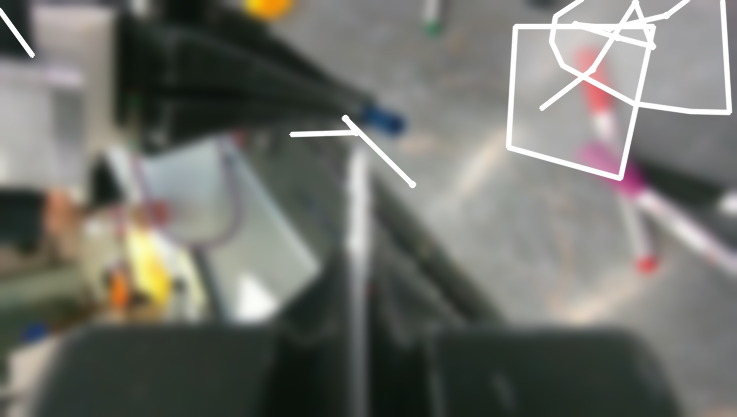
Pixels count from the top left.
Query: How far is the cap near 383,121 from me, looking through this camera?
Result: about 8.3 inches
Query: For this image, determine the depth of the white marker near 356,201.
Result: about 6.1 inches
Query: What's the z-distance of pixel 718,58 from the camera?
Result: about 7.6 inches
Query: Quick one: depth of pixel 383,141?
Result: about 14.1 inches
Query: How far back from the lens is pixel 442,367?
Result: about 1.2 inches
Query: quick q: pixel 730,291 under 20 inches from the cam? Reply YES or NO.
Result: YES
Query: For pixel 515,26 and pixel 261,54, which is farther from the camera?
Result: pixel 515,26
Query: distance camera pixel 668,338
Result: about 9.1 inches
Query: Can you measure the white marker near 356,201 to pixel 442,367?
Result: about 5.0 inches
